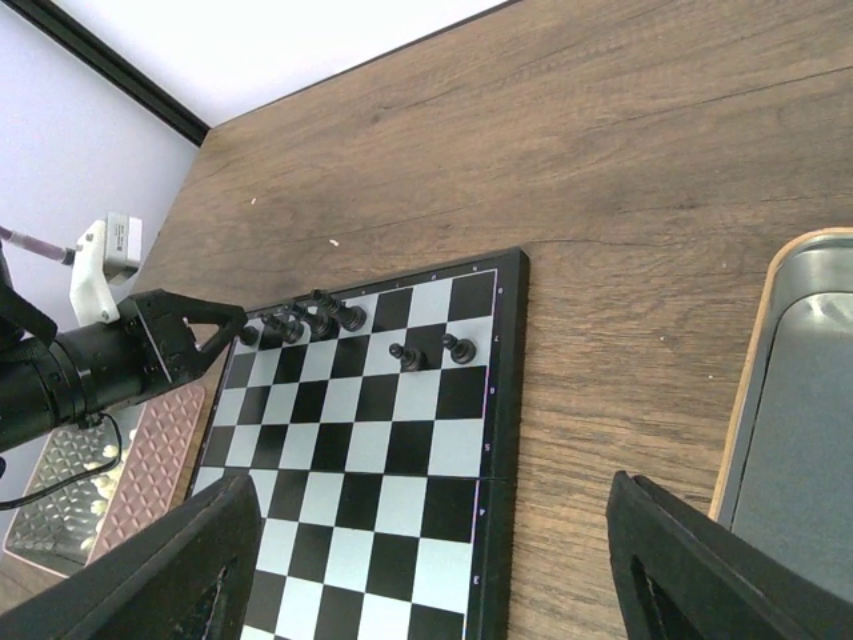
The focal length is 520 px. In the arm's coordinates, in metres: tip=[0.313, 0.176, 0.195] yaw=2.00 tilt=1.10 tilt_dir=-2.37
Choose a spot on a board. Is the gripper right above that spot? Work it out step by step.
Board: at (383, 467)
Spot straight below the gripper: (662, 586)
Error right in the image: about -0.142 m
Error up in the image: about 0.069 m
Image right, in the arm's axes = (cos(yaw), sin(yaw)) = (cos(2.00), sin(2.00)) = (-0.416, 0.909)
Image up, in the arm's axes = (-sin(yaw), cos(yaw)) = (-0.909, -0.416)
Move = error right * image right + error up * image up = -0.142 * (-0.416, 0.909) + 0.069 * (-0.909, -0.416) = (-0.004, -0.158) m
Goal = tip + move = (0.313, 0.176) + (-0.004, -0.158) = (0.309, 0.018) m
Distance to move = sqrt((-0.004)^2 + (-0.158)^2) = 0.158 m
Lined up (within 0.02 m)? 0.158 >= 0.02, so no
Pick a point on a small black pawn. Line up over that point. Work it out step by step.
Small black pawn: at (409, 356)
Spot straight below the gripper: (662, 586)
Error right in the image: about -0.116 m
Error up in the image: about 0.132 m
Image right, in the arm's axes = (cos(yaw), sin(yaw)) = (cos(2.00), sin(2.00)) = (-0.416, 0.909)
Image up, in the arm's axes = (-sin(yaw), cos(yaw)) = (-0.909, -0.416)
Move = error right * image right + error up * image up = -0.116 * (-0.416, 0.909) + 0.132 * (-0.909, -0.416) = (-0.072, -0.160) m
Goal = tip + move = (0.313, 0.176) + (-0.072, -0.160) = (0.241, 0.016) m
Distance to move = sqrt((-0.072)^2 + (-0.160)^2) = 0.175 m
Already lined up (within 0.02 m)? 0.175 >= 0.02, so no
